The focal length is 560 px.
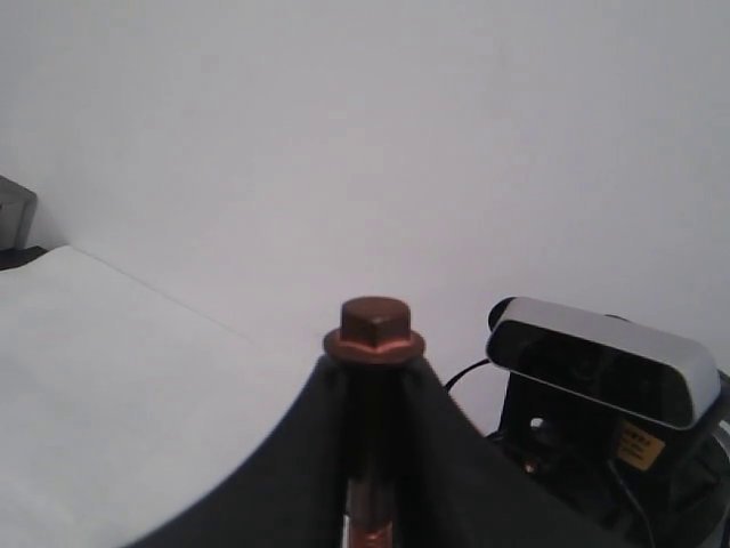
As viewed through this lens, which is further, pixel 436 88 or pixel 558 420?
pixel 436 88

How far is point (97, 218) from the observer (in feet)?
2.289

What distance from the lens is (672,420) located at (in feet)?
0.638

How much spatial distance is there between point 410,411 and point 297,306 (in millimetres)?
580

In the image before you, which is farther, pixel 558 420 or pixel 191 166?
pixel 191 166

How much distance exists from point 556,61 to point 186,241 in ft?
1.474

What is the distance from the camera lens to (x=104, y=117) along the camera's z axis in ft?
2.161

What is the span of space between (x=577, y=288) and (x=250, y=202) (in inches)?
14.38

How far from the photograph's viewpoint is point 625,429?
20.6cm

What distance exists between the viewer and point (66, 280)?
0.664 meters

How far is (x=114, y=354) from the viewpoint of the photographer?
0.586 m

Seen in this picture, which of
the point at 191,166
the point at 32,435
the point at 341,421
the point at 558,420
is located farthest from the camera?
the point at 191,166

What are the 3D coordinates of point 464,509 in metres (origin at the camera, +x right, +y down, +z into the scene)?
(0.012, 0.030, 0.066)

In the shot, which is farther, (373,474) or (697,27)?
(697,27)

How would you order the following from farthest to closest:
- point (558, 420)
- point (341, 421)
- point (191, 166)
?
point (191, 166) > point (558, 420) > point (341, 421)

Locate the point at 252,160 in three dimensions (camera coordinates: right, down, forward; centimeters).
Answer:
(-12.6, -10.0, 62.9)

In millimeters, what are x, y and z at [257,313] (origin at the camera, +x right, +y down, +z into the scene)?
(-131, 77, 679)

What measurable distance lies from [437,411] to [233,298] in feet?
2.015

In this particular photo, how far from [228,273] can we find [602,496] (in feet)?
1.739

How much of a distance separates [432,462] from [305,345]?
609 millimetres

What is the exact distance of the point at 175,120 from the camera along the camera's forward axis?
0.639 meters

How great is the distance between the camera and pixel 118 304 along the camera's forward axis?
661 mm

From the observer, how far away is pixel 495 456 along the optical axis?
8.0 centimetres
